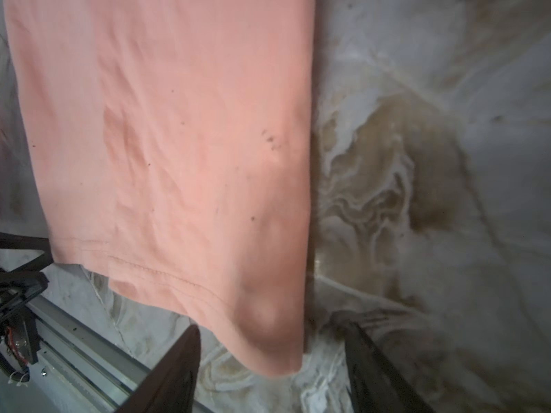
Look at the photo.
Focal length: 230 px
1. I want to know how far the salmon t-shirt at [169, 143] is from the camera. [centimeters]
11.8 centimeters.
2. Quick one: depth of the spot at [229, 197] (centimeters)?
10.5 centimeters.
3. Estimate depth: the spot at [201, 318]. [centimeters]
13.0 centimeters.
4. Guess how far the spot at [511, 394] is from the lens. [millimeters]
73 millimeters.
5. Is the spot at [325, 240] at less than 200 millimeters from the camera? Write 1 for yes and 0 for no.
1
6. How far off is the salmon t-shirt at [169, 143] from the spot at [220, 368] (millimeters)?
123 millimeters.
